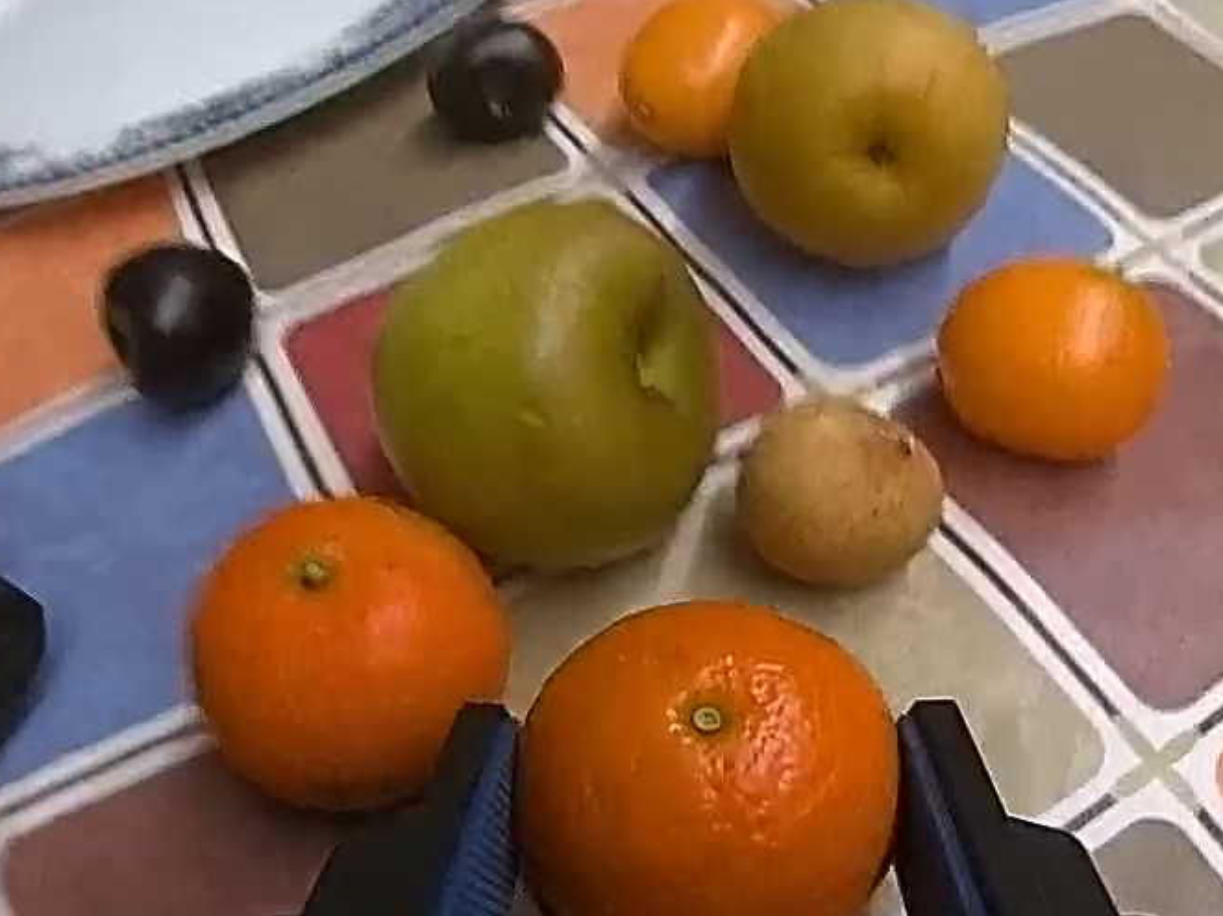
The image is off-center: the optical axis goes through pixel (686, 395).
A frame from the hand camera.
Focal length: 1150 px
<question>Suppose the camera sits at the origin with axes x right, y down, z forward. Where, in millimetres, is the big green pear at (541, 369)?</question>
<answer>(-20, -7, 136)</answer>
